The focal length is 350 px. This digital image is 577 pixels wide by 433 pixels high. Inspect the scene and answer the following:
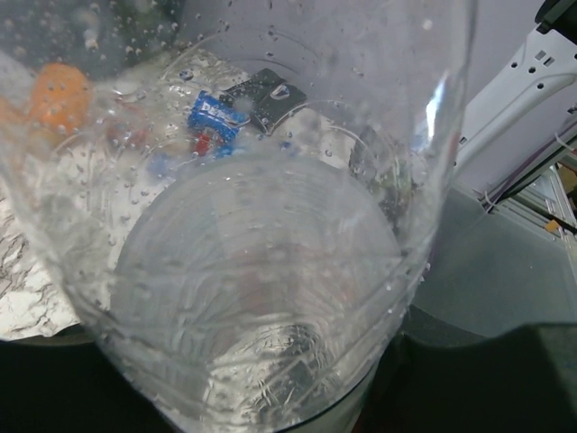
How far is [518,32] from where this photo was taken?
55.5cm

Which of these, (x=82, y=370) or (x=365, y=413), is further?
(x=365, y=413)

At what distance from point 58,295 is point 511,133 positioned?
2.479 feet

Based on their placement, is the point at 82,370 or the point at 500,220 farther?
the point at 500,220

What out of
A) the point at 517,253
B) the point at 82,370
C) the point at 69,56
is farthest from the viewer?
the point at 517,253

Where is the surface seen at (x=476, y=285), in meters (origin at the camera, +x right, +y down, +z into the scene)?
(0.313, 0.109, 0.593)

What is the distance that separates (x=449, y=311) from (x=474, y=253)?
0.167 meters

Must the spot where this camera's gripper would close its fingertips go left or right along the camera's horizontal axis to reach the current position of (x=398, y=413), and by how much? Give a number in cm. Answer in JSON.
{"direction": "right", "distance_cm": 2.4}

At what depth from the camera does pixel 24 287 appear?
1.116 feet

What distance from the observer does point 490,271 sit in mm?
632

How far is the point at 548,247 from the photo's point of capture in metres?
0.759

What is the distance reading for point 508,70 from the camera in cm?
36.7

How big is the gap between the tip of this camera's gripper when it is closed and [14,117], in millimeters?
295

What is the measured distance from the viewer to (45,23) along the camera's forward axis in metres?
0.306

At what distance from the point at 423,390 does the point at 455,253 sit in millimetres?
638

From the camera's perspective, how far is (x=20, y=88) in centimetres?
30.5

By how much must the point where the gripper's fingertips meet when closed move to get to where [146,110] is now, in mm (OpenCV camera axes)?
(-133, -125, 190)

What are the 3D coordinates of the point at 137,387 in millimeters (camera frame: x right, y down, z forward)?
(-27, 29, 62)

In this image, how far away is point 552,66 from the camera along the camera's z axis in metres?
0.348

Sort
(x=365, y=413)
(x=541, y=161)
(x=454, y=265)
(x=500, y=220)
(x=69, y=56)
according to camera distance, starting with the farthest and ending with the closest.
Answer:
(x=500, y=220) > (x=541, y=161) > (x=454, y=265) > (x=69, y=56) > (x=365, y=413)

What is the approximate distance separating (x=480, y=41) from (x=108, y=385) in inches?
27.85

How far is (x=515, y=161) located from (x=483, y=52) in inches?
8.85

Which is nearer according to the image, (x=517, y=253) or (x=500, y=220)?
(x=517, y=253)

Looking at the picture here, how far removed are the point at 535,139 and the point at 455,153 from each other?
35.6cm

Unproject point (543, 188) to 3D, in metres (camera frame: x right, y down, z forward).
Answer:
(0.666, -0.087, 0.925)

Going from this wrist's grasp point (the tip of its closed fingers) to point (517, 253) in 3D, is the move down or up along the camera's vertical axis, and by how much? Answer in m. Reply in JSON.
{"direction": "down", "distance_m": 0.045}

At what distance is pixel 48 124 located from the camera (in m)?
0.305
